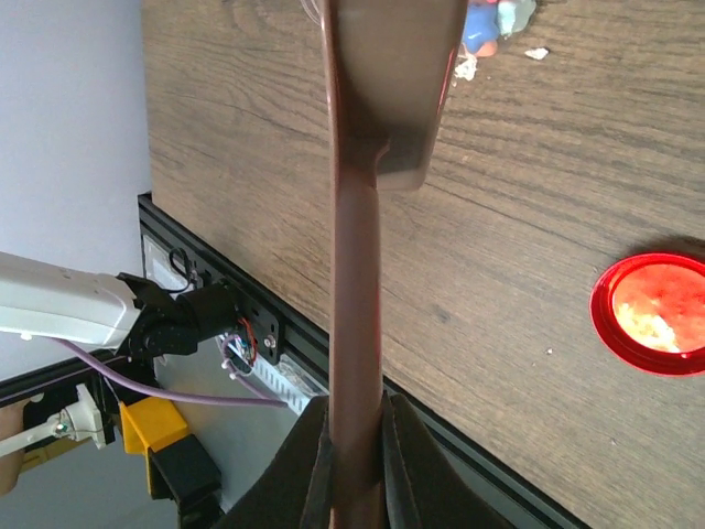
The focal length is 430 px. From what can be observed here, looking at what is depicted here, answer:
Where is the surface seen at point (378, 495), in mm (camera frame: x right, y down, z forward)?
(5, 40, 73)

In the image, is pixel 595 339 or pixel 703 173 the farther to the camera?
pixel 595 339

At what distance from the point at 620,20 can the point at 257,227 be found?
0.368 meters

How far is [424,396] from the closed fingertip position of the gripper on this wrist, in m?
0.283

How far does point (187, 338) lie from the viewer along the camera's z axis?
47.2cm

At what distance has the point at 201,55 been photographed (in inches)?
18.81

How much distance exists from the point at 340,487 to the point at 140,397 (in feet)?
2.879

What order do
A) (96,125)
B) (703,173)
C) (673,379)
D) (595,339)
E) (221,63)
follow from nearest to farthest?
1. (703,173)
2. (673,379)
3. (595,339)
4. (221,63)
5. (96,125)

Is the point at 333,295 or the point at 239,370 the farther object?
the point at 239,370

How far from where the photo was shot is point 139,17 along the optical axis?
60.7 centimetres

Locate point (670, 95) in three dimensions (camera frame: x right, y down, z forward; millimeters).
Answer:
(152, -80, 202)

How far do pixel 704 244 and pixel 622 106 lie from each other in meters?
0.078

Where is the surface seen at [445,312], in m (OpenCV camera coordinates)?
(0.072, 0.036, 0.325)

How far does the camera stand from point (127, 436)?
2.702ft

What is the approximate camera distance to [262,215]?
466 mm

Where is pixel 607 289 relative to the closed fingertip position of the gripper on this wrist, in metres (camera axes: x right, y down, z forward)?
(0.142, -0.020, 0.144)

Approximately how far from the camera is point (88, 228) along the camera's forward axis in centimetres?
68.4

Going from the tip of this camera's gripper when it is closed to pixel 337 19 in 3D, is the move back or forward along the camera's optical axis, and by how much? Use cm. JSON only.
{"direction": "back", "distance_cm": 2.0}

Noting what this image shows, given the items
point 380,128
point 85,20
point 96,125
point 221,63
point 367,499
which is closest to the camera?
point 367,499

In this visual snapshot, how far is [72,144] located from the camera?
2.026ft

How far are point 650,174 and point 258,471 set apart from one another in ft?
2.012

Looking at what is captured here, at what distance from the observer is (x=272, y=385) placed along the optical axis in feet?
1.751

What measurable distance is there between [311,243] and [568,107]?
252mm

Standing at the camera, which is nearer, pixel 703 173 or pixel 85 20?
pixel 703 173

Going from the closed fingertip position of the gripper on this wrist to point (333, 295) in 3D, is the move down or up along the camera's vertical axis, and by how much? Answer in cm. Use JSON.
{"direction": "up", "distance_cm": 2.8}

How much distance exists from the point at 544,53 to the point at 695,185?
103mm

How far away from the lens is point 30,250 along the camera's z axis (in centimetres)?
63.8
